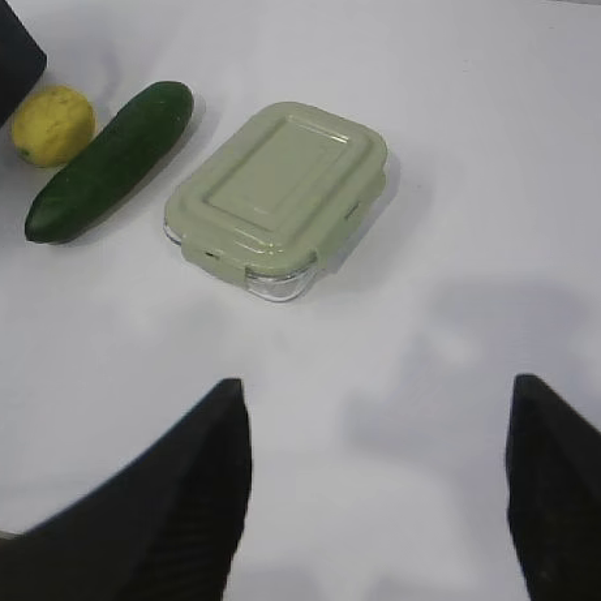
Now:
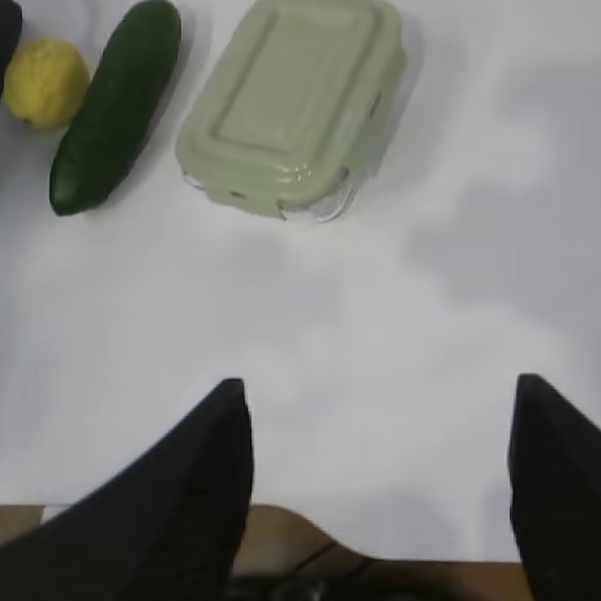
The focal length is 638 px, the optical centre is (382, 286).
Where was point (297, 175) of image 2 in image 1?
[270, 250]
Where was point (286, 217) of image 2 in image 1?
[248, 286]
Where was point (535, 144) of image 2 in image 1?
[478, 279]
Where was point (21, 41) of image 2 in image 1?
[39, 85]
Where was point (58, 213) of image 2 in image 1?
[28, 237]
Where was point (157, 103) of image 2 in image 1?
[152, 167]
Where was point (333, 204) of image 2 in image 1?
[293, 284]
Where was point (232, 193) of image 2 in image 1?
[206, 252]
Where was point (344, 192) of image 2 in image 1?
[307, 276]
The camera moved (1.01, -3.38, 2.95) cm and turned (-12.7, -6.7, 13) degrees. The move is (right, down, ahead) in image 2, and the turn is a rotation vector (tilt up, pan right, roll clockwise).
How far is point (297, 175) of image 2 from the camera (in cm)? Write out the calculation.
Same point in image 1: (270, 250)
Lens distortion: small
Corrected for the turn = (270, 250) rotated by (12.7, 6.7, -13) degrees = (321, 125)
Disparity in y = 125 - 175 = -50 px
Pixels from centre = 125 - 286 = -161 px
Depth = (focal length × move down - pixels from centre × move ahead) / disparity = (638 × (-3.38) - (-161) × 2.95) / (-50) = (-2156.44 - (-474.95)) / (-50) = -1681.49 / (-50) = 33.6 cm
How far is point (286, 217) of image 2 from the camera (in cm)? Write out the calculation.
Same point in image 1: (248, 286)
Lens distortion: small
Corrected for the turn = (248, 286) rotated by (12.7, 6.7, -13) degrees = (309, 167)
Disparity in y = 167 - 217 = -50 px
Pixels from centre = 167 - 286 = -119 px
Depth = (focal length × move down - pixels from centre × move ahead) / disparity = (638 × (-3.38) - (-119) × 2.95) / (-50) = (-2156.44 - (-351.05)) / (-50) = -1805.39 / (-50) = 36.1 cm
